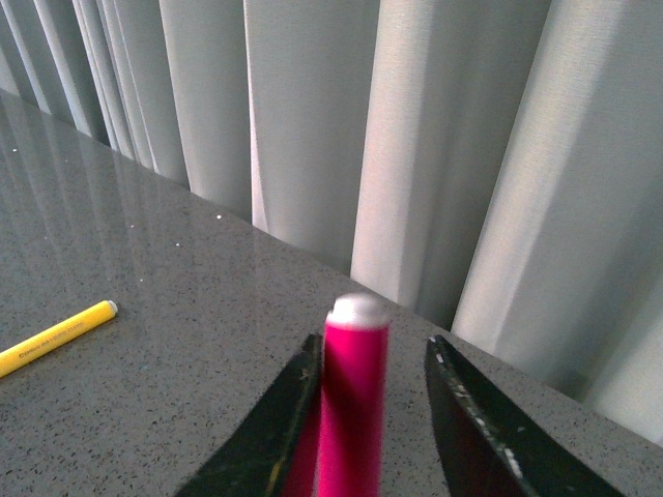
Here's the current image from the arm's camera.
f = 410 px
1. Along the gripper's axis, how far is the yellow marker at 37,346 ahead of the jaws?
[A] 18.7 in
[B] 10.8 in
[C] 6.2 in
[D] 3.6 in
[C] 6.2 in
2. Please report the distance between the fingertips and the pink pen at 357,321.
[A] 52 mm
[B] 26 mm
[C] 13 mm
[C] 13 mm
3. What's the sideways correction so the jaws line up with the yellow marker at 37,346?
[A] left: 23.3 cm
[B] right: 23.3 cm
[A] left: 23.3 cm
